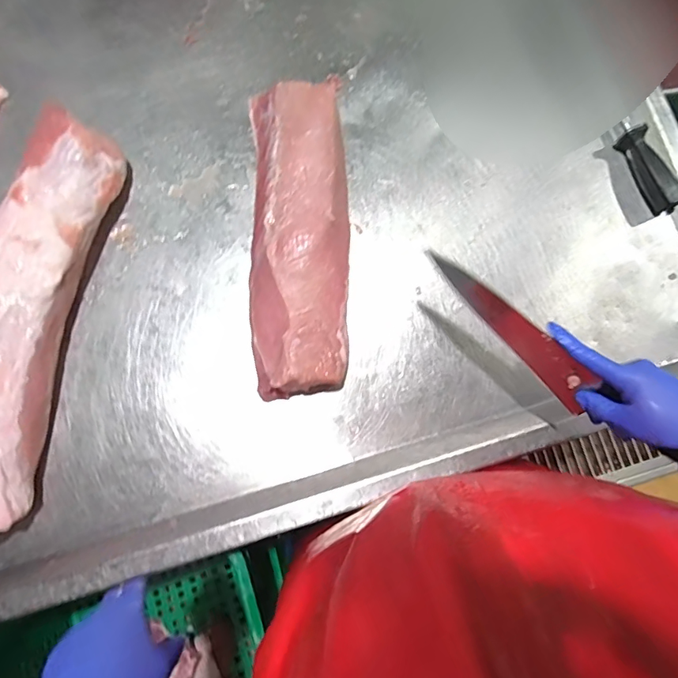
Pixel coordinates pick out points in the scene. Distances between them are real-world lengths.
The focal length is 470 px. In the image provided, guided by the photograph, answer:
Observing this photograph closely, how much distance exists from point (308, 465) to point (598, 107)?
65.3cm

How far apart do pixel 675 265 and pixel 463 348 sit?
336 millimetres

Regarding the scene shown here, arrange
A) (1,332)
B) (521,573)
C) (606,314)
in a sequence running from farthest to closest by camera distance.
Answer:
1. (606,314)
2. (1,332)
3. (521,573)

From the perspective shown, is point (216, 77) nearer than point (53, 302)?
No

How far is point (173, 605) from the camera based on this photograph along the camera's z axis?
85.3 cm

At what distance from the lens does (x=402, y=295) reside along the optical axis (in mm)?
618

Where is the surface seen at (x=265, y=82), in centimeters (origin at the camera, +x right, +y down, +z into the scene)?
(-10.4, -36.6, 66.5)

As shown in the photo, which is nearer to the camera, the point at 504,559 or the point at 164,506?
the point at 504,559

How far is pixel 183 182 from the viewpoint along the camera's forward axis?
2.089 ft

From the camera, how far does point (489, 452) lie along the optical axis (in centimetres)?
56.1

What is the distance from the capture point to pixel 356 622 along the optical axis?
0.935 ft

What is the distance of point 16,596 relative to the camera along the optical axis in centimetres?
51.0

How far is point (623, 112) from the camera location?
67.8cm

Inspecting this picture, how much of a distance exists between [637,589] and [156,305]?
1.843 ft

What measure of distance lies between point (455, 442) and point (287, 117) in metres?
0.46

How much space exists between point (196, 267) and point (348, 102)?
12.72 inches

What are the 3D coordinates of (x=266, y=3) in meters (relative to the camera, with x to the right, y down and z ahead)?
(-0.108, -0.502, 0.697)

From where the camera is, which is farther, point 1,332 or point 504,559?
point 1,332

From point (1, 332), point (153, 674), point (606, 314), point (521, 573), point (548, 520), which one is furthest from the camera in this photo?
point (606, 314)

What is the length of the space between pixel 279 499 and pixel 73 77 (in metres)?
0.66

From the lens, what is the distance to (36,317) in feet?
1.78

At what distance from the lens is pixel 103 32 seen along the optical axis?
2.255 feet

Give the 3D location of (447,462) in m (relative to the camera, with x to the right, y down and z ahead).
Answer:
(0.133, 0.151, 0.568)
